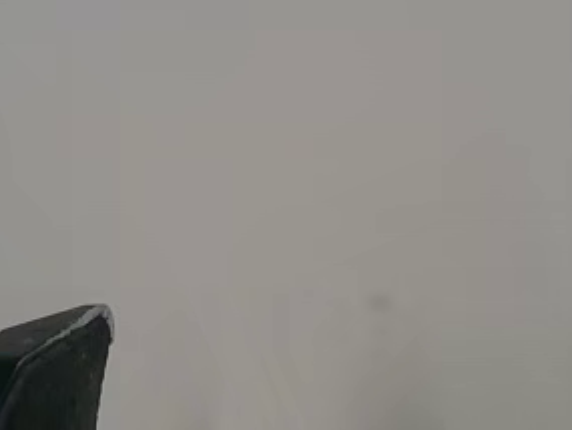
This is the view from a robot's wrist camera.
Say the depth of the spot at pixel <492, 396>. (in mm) 156
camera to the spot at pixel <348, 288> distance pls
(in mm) 177
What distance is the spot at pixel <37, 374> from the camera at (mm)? 77
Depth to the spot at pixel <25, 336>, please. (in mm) 86
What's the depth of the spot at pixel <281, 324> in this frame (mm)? 169
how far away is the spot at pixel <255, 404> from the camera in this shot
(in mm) 155
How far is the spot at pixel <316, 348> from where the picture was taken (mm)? 165
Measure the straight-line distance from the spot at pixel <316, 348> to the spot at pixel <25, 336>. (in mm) 88
